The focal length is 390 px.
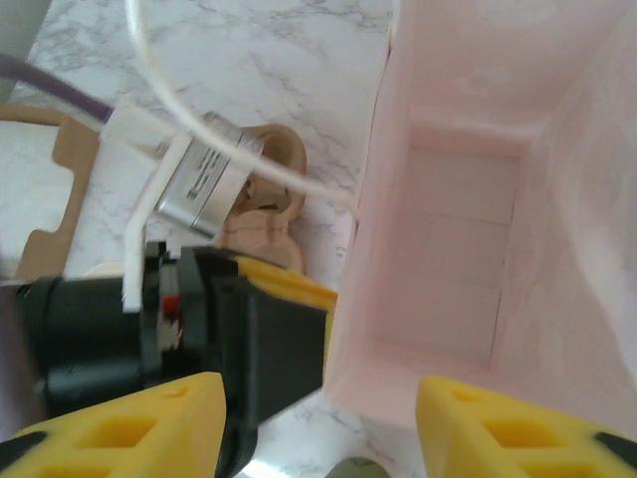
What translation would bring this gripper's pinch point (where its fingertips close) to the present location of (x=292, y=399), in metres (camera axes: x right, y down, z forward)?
(-0.012, 0.031, 0.072)

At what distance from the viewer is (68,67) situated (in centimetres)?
55.8

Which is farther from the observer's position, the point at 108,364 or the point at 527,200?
the point at 527,200

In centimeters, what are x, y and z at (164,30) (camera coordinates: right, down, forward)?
(-20.9, -28.8, 52.8)

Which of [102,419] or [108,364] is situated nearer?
[102,419]

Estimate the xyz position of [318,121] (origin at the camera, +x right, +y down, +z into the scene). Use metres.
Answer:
(0.000, -0.138, 0.448)

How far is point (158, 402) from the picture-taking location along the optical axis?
75 mm

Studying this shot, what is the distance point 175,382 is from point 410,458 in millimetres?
346

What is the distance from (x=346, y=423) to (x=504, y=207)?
0.860 ft

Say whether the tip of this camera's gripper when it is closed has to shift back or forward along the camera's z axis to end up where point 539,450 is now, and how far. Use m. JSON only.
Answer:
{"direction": "back", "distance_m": 0.034}

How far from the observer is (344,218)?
0.42m

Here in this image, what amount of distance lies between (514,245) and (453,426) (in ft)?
1.09

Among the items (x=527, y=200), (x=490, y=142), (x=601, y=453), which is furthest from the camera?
(x=490, y=142)

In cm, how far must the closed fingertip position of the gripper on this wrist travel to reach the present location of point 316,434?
33.0

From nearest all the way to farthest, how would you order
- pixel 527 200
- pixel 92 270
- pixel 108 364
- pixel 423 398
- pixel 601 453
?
1. pixel 601 453
2. pixel 423 398
3. pixel 108 364
4. pixel 527 200
5. pixel 92 270

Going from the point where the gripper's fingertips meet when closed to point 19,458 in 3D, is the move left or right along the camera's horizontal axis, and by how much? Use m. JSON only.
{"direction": "left", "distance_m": 0.045}

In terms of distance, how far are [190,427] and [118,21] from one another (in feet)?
2.12

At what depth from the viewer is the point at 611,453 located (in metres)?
0.06

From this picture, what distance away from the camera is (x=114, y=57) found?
21.26 inches

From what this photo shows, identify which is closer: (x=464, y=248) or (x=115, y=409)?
(x=115, y=409)

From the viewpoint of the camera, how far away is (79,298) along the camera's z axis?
0.15m

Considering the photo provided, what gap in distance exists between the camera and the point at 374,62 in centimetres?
44.6

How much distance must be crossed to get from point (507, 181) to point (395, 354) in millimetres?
203

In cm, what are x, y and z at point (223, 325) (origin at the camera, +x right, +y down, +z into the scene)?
(-3.7, 3.2, 15.2)

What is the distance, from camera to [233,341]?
155 millimetres

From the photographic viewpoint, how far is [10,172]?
52.4 cm

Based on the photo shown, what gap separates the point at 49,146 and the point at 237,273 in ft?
1.57
